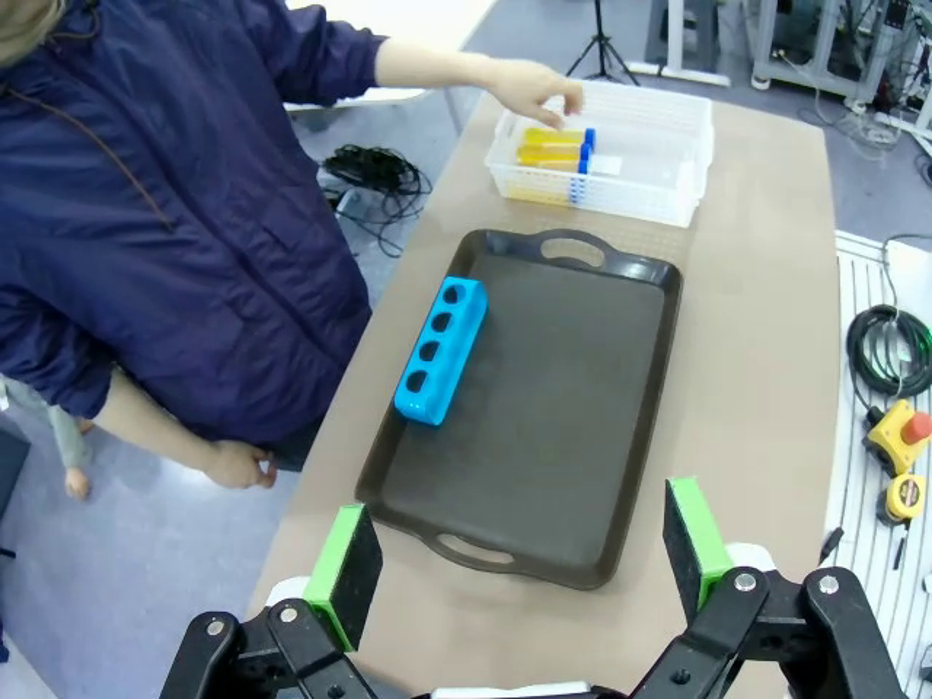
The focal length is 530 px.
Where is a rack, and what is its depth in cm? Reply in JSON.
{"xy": [440, 351], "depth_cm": 57.6}
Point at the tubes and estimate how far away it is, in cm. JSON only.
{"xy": [558, 155], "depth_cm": 71.9}
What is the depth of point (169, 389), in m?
0.604
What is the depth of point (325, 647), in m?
0.083
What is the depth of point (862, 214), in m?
1.530
